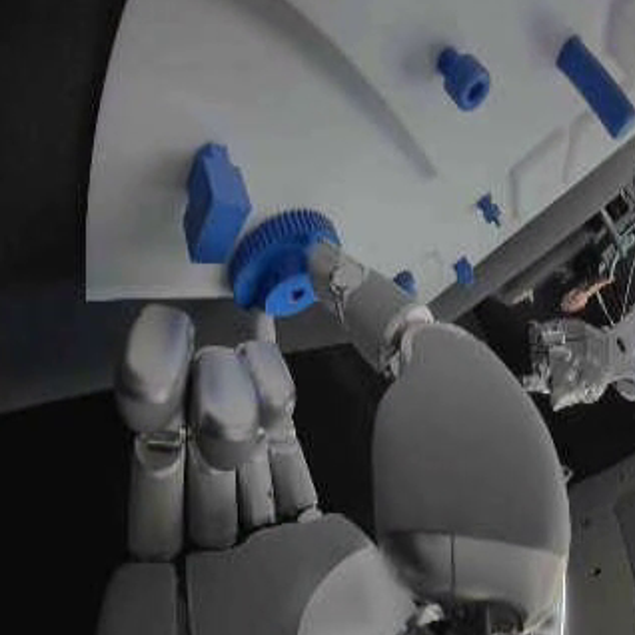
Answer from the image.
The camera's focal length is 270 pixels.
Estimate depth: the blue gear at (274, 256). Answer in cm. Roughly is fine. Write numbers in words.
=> thirteen centimetres
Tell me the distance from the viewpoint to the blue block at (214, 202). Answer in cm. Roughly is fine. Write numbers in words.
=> seven centimetres
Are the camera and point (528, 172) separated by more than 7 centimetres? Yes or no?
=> yes
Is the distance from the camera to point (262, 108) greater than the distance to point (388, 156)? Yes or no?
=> no
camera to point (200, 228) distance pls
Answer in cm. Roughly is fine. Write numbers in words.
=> seven centimetres
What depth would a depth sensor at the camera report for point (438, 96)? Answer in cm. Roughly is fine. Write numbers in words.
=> nine centimetres
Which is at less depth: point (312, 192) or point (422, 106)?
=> point (422, 106)
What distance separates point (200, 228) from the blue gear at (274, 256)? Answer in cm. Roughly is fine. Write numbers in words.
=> six centimetres
